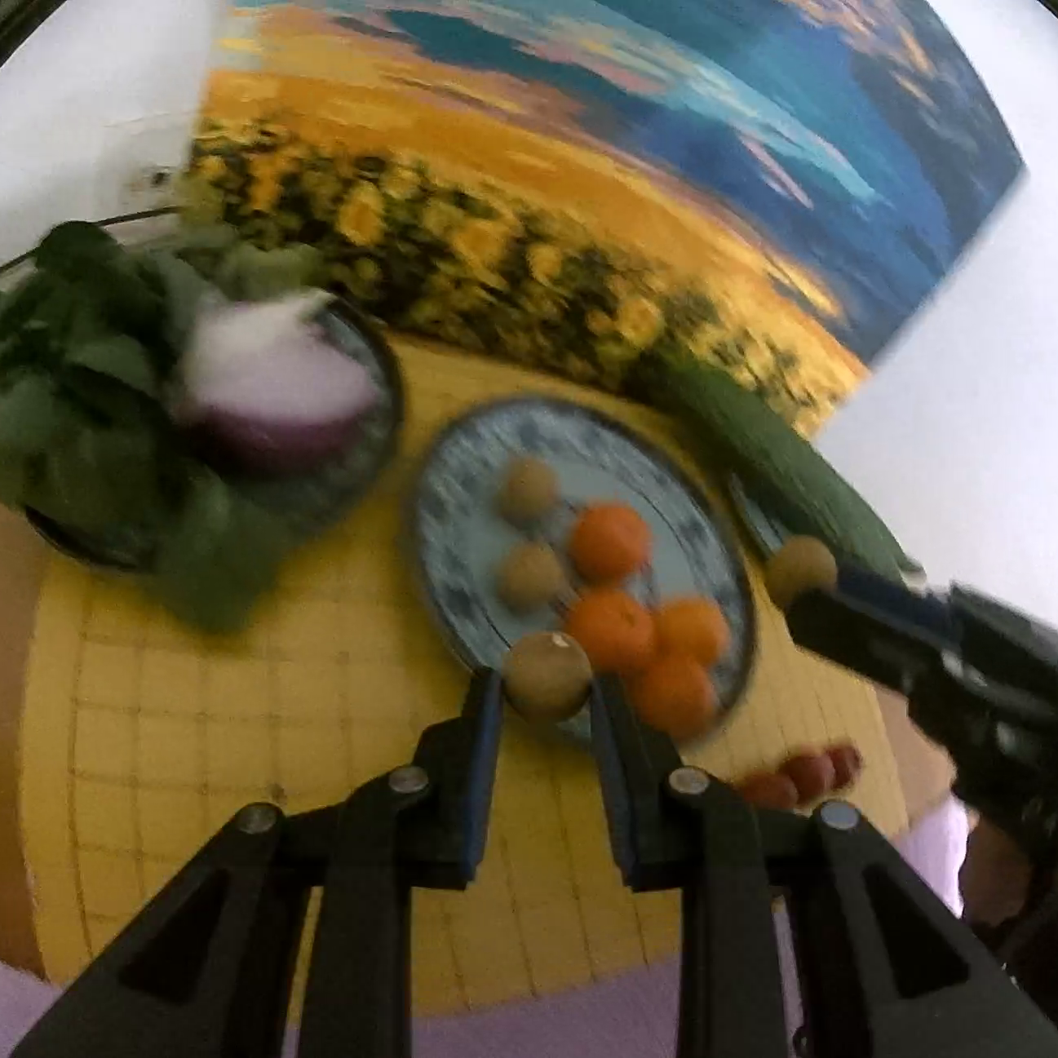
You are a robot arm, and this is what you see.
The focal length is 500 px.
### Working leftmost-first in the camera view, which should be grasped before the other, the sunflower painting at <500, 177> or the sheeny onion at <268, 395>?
The sheeny onion

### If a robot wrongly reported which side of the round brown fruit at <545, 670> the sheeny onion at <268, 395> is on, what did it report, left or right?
Right

